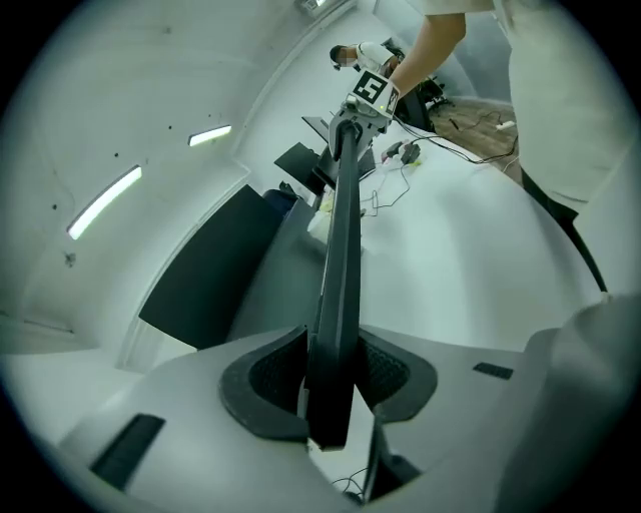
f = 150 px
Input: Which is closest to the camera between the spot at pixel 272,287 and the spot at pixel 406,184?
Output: spot at pixel 272,287
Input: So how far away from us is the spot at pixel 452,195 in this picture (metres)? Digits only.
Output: 0.33
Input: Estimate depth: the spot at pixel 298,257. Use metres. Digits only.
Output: 0.45
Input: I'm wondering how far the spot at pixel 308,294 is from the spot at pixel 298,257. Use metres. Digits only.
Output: 0.11
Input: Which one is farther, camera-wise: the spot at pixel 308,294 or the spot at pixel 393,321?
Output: spot at pixel 308,294
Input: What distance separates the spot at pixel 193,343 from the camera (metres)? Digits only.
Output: 0.27
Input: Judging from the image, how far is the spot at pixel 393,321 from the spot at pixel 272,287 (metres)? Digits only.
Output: 0.29
